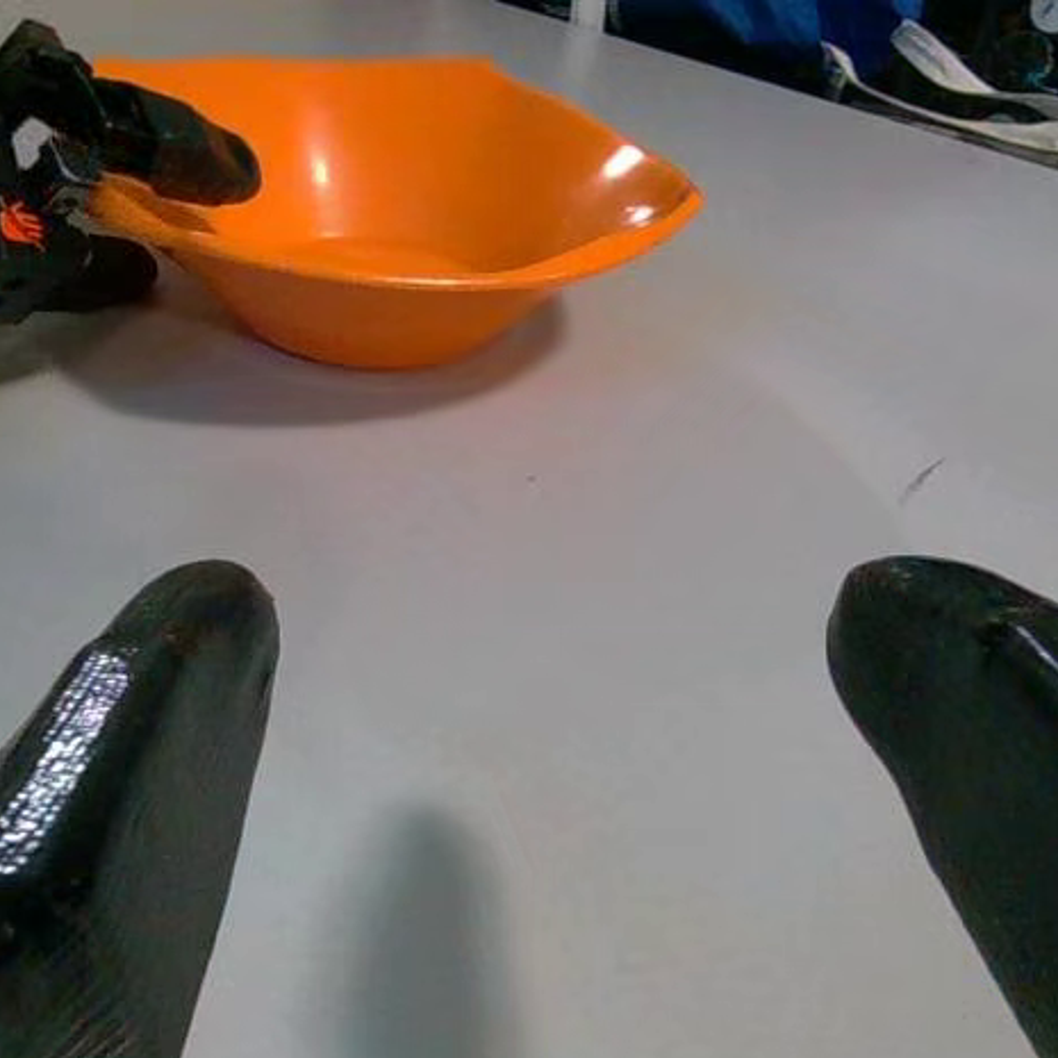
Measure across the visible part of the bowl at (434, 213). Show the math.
Physical size ~ 17.1 cm
Endpoints: (89, 213), (695, 213)
Apparent size = 695 - 89 = 606 px
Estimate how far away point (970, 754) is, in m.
0.079
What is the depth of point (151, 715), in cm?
6.8
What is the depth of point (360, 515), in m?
0.229
